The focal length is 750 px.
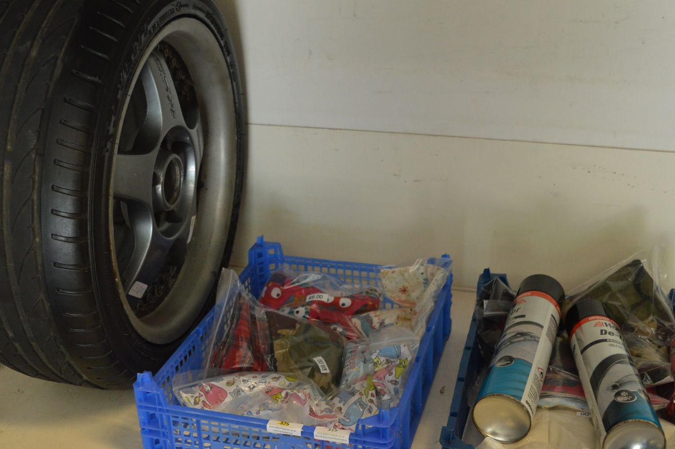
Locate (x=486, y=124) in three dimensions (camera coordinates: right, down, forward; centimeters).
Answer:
(25, -17, 127)

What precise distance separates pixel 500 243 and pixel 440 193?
0.46 feet

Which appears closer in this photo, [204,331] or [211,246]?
[204,331]

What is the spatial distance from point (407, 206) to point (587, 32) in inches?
16.6

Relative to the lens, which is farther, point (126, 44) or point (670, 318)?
point (670, 318)

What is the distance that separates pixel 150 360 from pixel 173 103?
1.33 feet

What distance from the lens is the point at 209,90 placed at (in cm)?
126

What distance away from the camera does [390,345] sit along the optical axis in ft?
3.47

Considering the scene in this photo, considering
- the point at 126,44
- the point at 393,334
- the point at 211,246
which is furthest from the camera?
the point at 211,246

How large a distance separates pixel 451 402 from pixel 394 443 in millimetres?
182

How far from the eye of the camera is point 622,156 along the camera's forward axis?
1.23 meters

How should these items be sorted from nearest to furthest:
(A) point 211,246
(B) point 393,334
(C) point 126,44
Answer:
(C) point 126,44 < (B) point 393,334 < (A) point 211,246

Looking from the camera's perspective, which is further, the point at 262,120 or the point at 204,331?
the point at 262,120

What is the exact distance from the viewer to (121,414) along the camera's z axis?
1069 millimetres

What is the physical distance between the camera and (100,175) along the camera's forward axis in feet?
2.89

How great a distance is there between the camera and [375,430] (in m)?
0.86

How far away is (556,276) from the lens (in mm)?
1335

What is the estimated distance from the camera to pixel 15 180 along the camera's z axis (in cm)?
84

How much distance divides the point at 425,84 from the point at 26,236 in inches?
27.7

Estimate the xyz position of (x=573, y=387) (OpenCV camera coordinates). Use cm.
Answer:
(31, 22, 98)

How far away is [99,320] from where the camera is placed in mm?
907

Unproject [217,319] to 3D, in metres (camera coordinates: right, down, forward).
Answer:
(-0.18, 0.14, 1.11)

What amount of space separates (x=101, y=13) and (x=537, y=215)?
0.78 m
